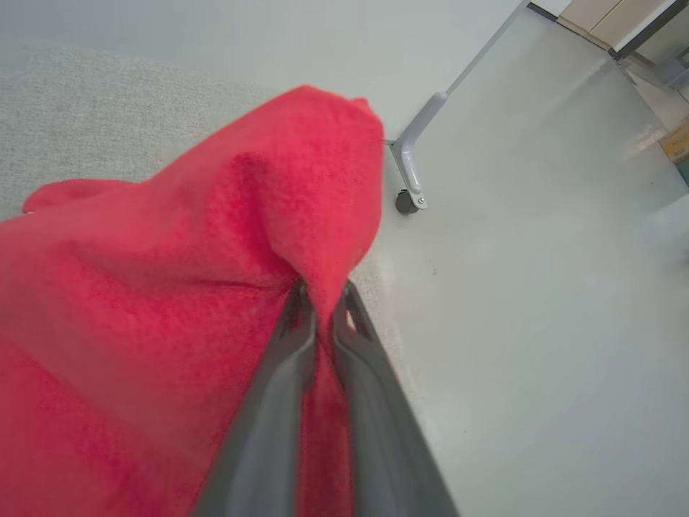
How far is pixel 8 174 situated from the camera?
194 millimetres

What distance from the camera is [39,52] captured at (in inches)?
9.82

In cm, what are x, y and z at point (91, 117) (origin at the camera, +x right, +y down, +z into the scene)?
(-18.7, -10.5, 24.3)

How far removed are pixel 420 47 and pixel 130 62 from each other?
0.570 metres

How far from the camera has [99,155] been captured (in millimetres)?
231

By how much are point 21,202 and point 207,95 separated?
0.616 feet

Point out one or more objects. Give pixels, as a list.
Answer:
- caster (404, 198)
- garment (153, 287)

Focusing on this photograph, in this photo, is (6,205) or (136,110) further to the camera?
(136,110)

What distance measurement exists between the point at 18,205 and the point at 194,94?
0.179 m

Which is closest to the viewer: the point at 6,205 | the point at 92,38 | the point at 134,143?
the point at 6,205

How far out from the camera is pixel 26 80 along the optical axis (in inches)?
9.07

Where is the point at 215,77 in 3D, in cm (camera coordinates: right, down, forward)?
(-12.7, -17.9, 33.6)

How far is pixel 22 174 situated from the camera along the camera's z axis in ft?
0.652

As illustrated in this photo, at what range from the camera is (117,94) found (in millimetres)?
265

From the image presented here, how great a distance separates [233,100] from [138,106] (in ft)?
0.306

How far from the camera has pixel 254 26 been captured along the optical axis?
54.3 centimetres

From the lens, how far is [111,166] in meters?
0.232
